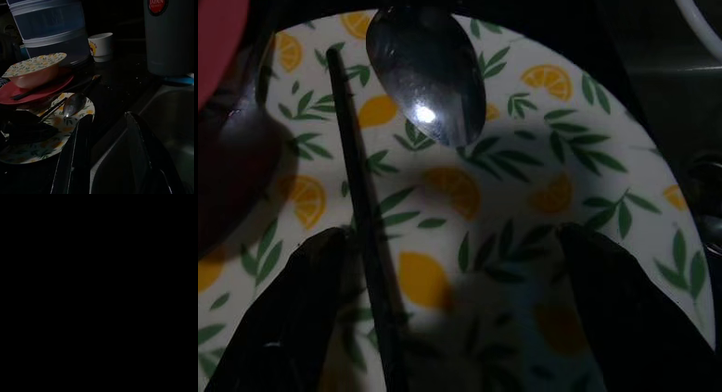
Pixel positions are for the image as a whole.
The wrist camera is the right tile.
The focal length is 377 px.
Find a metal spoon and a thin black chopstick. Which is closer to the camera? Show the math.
Metal spoon: at (425, 72), depth: about 13.6 cm
Thin black chopstick: at (371, 254), depth: about 10.2 cm
Depths: 10.2 < 13.6
Closer: thin black chopstick
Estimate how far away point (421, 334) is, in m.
0.105
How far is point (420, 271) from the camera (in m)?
0.112
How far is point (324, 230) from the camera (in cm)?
9.9
